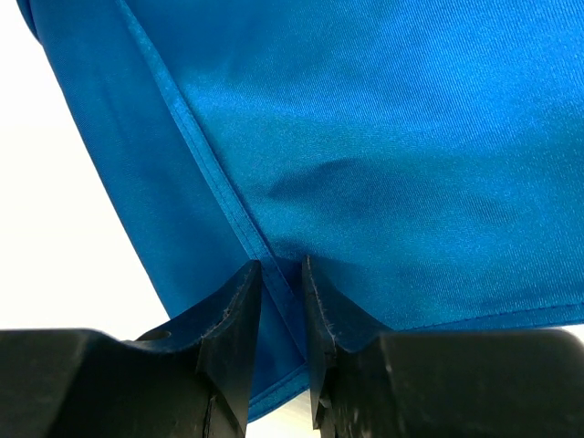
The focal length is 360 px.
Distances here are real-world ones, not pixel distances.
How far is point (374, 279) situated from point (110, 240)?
14.2 cm

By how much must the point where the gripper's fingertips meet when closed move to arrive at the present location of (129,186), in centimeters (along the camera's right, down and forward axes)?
(-6.8, -3.5, 1.0)

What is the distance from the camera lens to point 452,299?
0.129m

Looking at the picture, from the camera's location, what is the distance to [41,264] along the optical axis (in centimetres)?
22.0

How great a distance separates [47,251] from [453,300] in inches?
8.80

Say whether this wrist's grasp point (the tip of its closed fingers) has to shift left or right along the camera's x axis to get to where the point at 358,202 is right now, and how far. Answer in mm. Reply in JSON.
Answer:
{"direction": "right", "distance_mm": 29}

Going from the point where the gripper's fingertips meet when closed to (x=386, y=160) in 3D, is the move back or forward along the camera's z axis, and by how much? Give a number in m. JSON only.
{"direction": "back", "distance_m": 0.022}

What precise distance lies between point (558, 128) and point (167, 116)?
0.147 m

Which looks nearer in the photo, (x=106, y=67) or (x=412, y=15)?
(x=412, y=15)

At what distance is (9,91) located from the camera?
0.201 m

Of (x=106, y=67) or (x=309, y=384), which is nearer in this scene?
(x=309, y=384)

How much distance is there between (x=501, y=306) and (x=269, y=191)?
0.094m

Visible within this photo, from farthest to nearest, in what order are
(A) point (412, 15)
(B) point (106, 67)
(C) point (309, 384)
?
(B) point (106, 67) → (C) point (309, 384) → (A) point (412, 15)

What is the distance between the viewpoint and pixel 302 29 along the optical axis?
132 mm

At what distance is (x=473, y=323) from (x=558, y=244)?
0.125 feet

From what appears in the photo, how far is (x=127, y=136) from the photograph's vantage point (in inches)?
6.24

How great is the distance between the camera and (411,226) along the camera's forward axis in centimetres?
12.9

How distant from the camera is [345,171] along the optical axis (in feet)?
0.439

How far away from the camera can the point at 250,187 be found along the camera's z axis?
148mm

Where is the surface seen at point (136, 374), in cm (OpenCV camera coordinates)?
(-2.0, 1.9, 4.5)

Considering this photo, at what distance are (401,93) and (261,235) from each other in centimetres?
7.5

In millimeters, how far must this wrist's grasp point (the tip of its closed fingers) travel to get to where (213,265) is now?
29

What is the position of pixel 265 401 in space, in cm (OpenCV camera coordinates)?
(-1.1, 7.2, 14.2)

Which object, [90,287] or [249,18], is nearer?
[249,18]

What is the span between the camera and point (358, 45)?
0.127 metres

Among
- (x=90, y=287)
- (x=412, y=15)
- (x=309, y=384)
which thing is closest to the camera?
(x=412, y=15)

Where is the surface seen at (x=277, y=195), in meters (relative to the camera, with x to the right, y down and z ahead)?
(-0.006, -0.010, 0.144)
